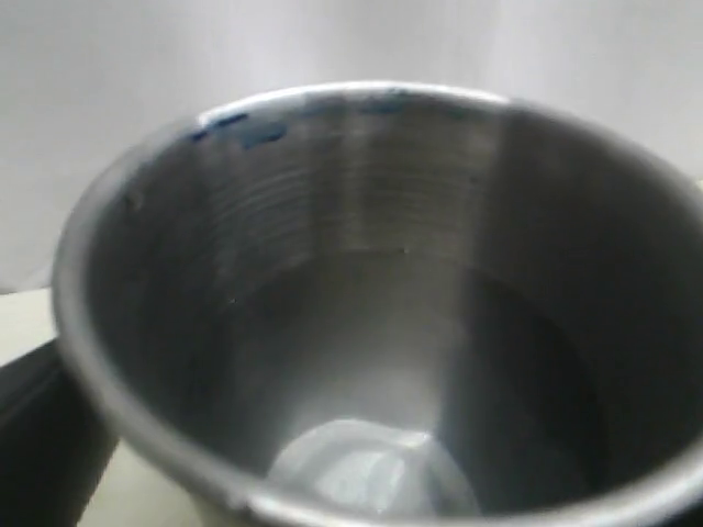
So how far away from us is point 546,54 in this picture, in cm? 25.4 centimetres
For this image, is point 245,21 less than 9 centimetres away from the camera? No
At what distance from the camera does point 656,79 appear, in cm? 28.4 centimetres
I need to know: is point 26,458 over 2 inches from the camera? Yes
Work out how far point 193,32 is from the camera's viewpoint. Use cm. 19.8 centimetres
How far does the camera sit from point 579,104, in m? 0.279 metres
